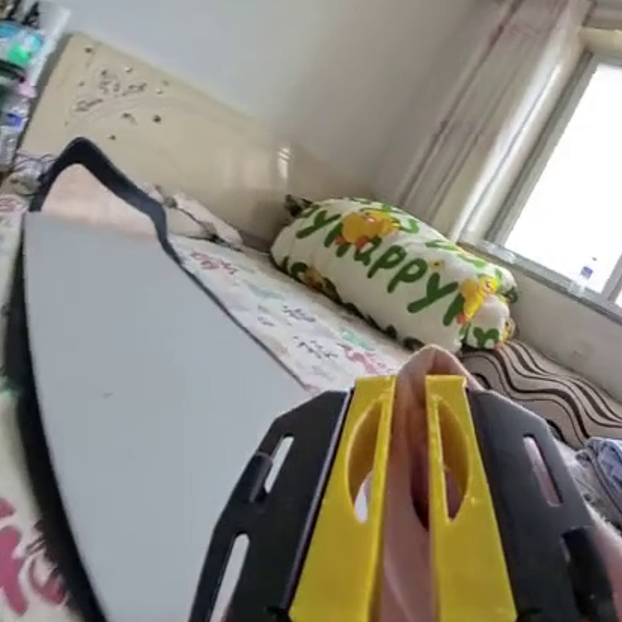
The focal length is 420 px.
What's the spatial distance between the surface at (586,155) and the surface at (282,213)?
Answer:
Around 169.3cm.
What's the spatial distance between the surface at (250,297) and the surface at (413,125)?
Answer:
Around 180.9cm.
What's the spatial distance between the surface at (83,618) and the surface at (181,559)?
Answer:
Around 8.7cm.
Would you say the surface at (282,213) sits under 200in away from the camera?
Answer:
Yes.
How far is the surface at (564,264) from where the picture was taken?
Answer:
187.5cm, roughly.
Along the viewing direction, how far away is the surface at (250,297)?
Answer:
Looks like 125.3cm.
